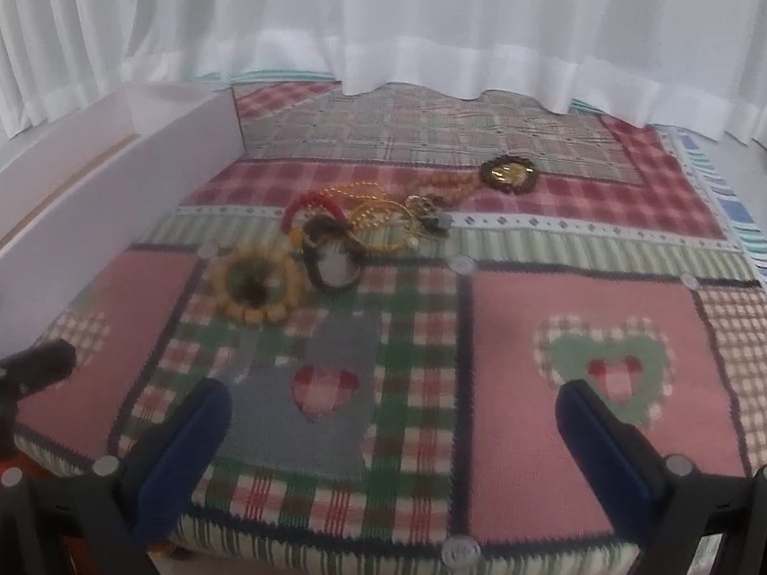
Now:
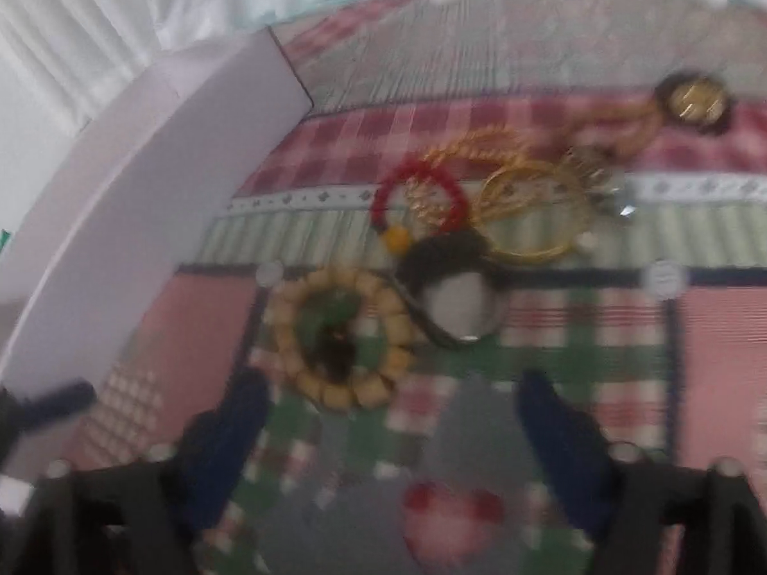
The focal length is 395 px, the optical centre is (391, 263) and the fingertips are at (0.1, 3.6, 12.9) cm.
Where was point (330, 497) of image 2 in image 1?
[243, 378]
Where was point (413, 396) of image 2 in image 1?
[301, 318]
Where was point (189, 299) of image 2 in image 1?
[140, 265]
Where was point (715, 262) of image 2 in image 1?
[500, 258]
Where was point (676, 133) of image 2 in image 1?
[490, 192]
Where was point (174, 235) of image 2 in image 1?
[130, 224]
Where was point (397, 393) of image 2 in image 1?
[291, 316]
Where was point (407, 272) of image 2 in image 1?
[303, 253]
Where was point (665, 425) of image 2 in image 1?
[456, 333]
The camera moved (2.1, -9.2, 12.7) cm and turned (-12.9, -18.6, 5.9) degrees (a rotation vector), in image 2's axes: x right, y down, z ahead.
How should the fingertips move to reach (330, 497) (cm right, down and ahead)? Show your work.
In image 1: (243, 378)
Lens distortion: too large to triangulate
Estimated depth ≈ 17.2 cm
Right of the camera ≈ -3.1 cm
Down from the camera ≈ 11.8 cm
From the fingertips = (right, down, depth) − fingertips = (-3.1, 11.8, 17.2) − (0.1, 3.6, 12.9) = (-3.2, 8.2, 4.3) cm
Would closing now pinch that exact spot? no
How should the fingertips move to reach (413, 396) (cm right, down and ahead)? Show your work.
In image 1: (301, 318)
Lens distortion: small
Corrected for the turn = (301, 318) rotated by (12.9, 18.6, -5.9) degrees = (433, 230)
Parallax in y = 230 − 396 = -166 px
Pixels from centre = 230 − 263 = -33 px
Depth = (focal length × move down − pixels from centre × move ahead) / parallax = (395 × (-9.2) − (-33) × 12.7) / (-166) = (-3634 − (-419.1)) / (-166) = -3214.9 / (-166) = 19.4 cm
Right of the camera ≈ 1.1 cm
Down from the camera ≈ 6.8 cm
From the fingertips = (right, down, depth) − fingertips = (1.1, 6.8, 19.4) − (0.1, 3.6, 12.9) = (1.0, 3.2, 6.5) cm
Would closing now pinch that exact spot? no
